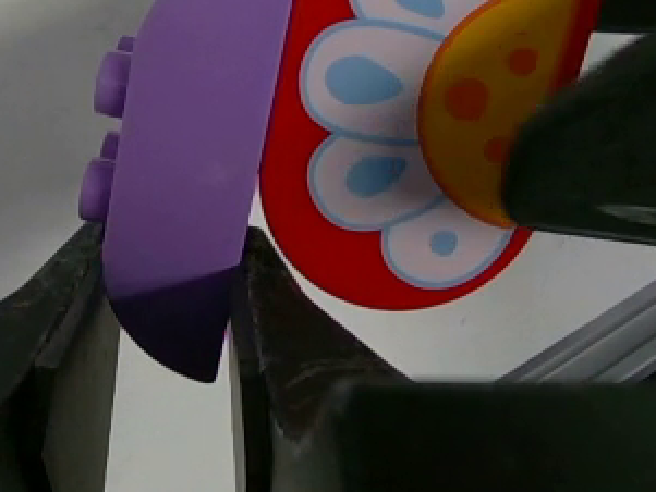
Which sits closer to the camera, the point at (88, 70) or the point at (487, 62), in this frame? The point at (487, 62)
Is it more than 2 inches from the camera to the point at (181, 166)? Yes
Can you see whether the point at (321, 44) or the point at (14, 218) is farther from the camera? The point at (14, 218)
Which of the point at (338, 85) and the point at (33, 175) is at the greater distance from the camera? The point at (33, 175)
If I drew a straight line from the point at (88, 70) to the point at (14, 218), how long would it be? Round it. Roughly 2 inches
